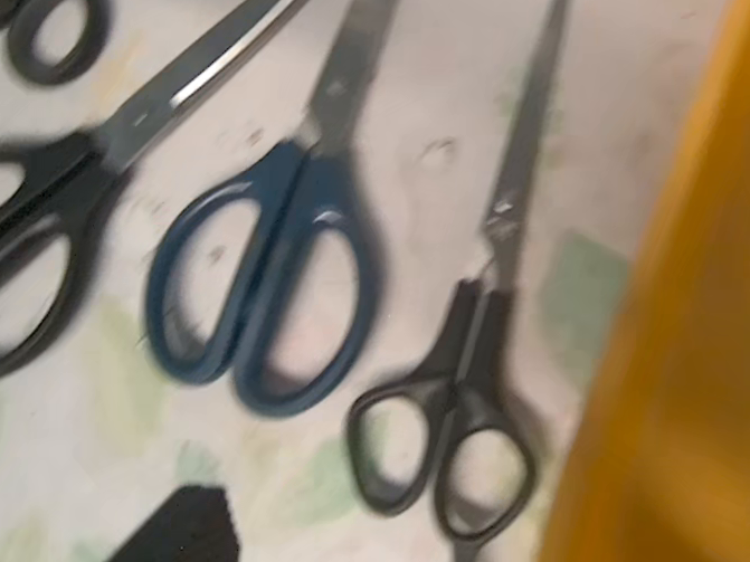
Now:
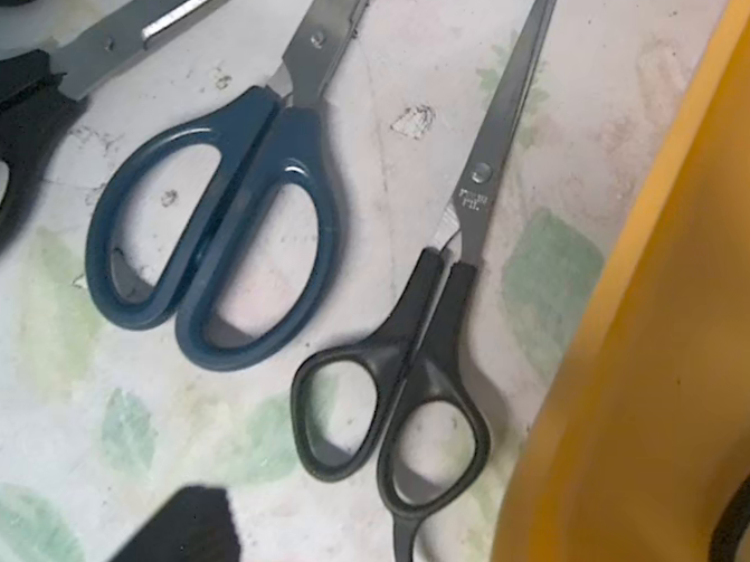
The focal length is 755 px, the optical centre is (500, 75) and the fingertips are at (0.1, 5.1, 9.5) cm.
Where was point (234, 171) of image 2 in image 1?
[272, 224]
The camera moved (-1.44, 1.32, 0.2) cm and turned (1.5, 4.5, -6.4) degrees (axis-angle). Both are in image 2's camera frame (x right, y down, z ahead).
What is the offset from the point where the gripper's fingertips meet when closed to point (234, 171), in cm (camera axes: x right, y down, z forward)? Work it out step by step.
Match in image 1: (272, 224)
Lens distortion: small, but non-square pixels can throw off triangulation
Estimated depth ≈ 21.6 cm
Right of the camera = (x - centre x) · depth / focal length = (234 - 500) · 21.6 / 755 = -7.6 cm
Down from the camera = (y - centre y) · depth / focal length = (171 - 75) · 21.6 / 755 = 2.7 cm
Offset = (right, down, depth) - fingertips = (-7.6, 2.7, 21.6) - (0.1, 5.1, 9.5) = (-7.7, -2.4, 12.1) cm
Is that point where the fingertips would close? no
